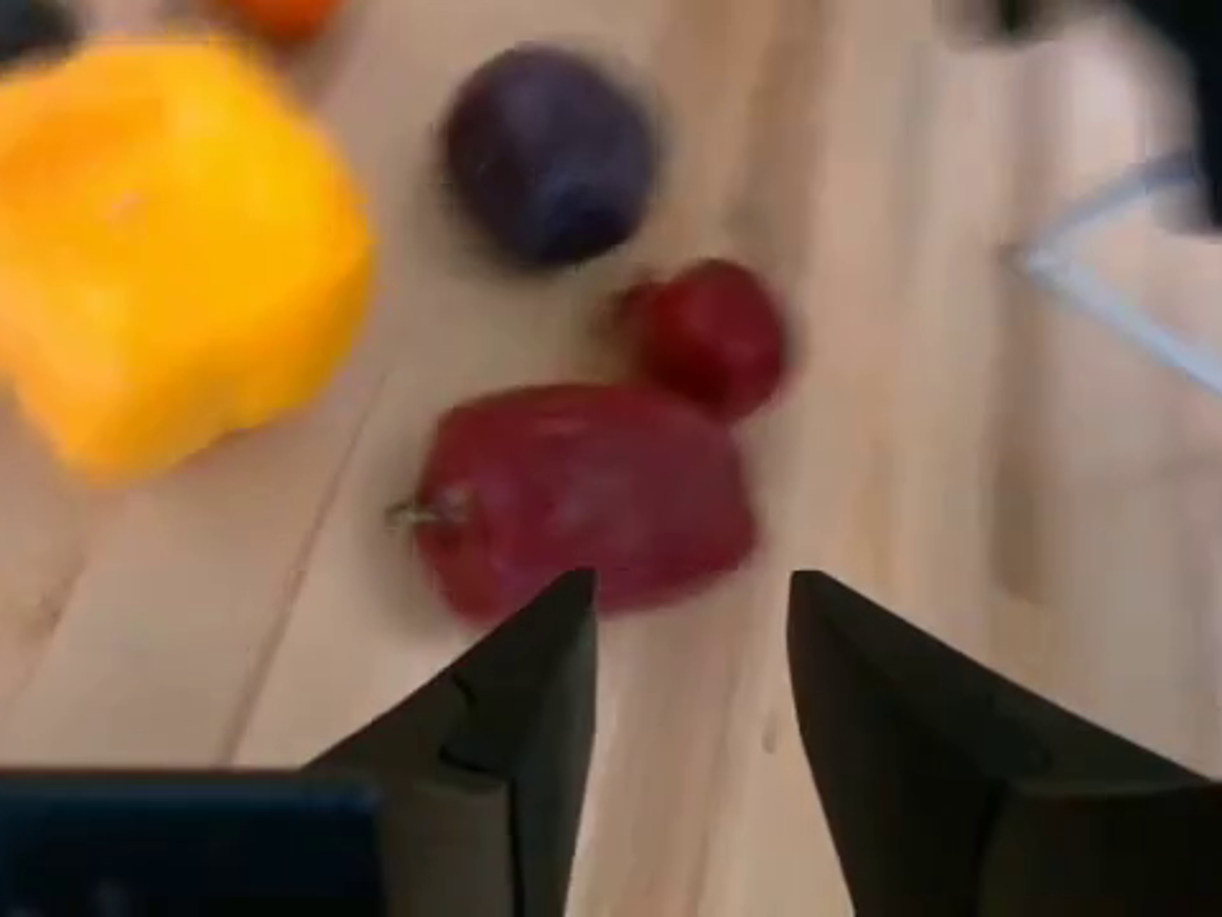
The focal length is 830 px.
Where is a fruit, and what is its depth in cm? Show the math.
Position in the image: (546, 131)
Edge pixels: (470, 77), (628, 235)
Apparent size = √((628 − 470)² + (235 − 77)²) = 223 px
Actual size ≈ 5.7 cm
Distance = focal length × actual size ÷ apparent size = 830 × 5.7 ÷ 223 = 21.2 cm
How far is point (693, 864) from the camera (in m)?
0.216
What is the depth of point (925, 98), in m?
0.352
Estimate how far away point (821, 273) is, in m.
0.296
